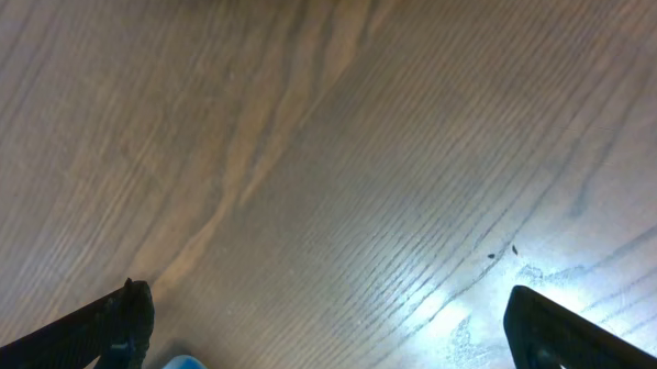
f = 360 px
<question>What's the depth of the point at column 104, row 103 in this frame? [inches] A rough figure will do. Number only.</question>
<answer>11</answer>
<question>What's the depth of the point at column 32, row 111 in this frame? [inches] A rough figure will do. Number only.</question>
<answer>11</answer>
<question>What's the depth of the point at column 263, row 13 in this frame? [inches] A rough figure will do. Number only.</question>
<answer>9</answer>
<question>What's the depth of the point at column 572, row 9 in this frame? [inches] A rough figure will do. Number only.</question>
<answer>8</answer>
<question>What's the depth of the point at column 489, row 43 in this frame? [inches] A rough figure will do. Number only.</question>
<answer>8</answer>
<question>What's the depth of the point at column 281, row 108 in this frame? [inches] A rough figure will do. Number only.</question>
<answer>10</answer>
